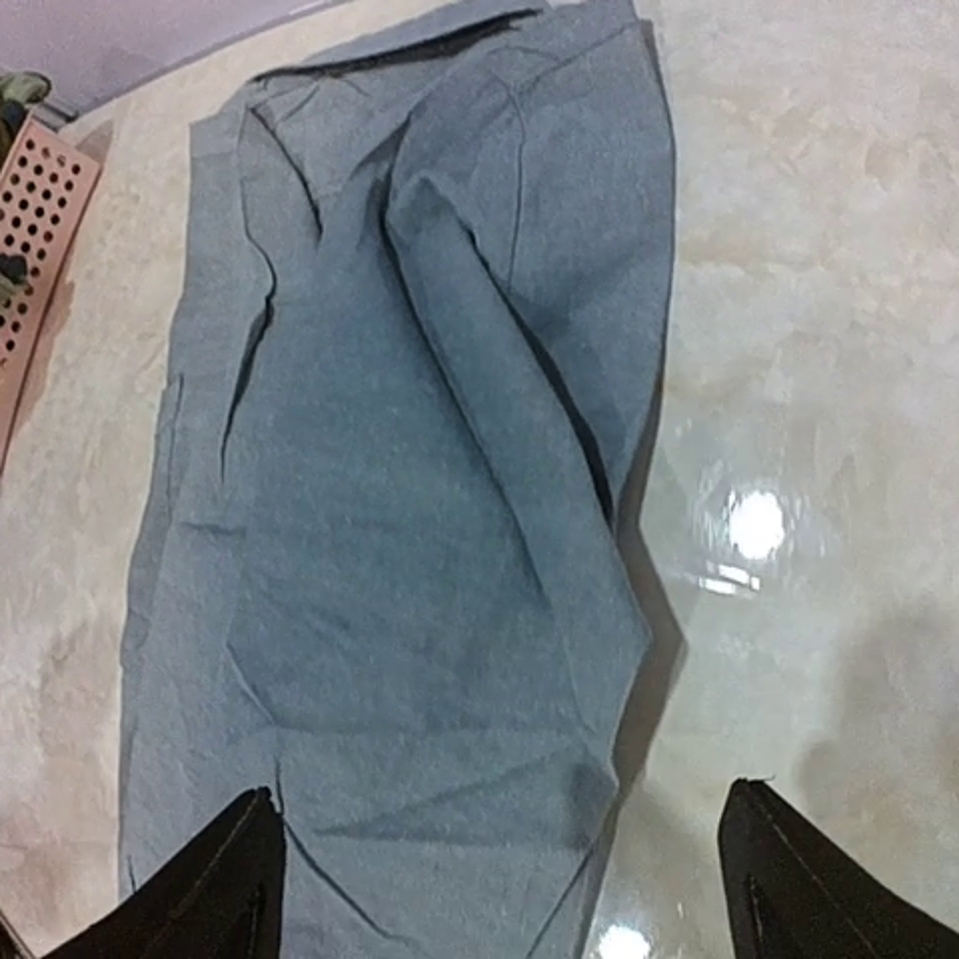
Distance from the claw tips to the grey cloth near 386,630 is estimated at 13.0 centimetres.
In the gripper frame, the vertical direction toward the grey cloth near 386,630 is down.
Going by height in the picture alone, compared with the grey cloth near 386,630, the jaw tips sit lower.
